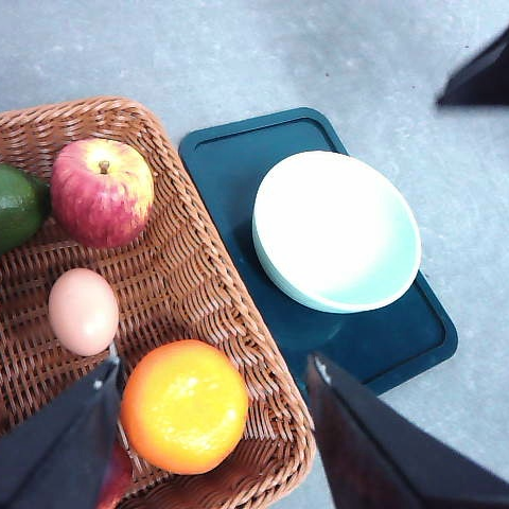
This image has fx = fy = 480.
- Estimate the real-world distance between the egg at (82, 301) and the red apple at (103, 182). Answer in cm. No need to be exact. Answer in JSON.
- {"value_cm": 8}
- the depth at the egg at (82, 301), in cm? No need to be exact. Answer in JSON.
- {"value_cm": 31}
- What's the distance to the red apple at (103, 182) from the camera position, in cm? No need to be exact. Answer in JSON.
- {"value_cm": 31}
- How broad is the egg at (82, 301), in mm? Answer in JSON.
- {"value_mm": 43}
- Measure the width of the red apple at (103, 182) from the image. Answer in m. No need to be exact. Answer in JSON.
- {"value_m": 0.07}
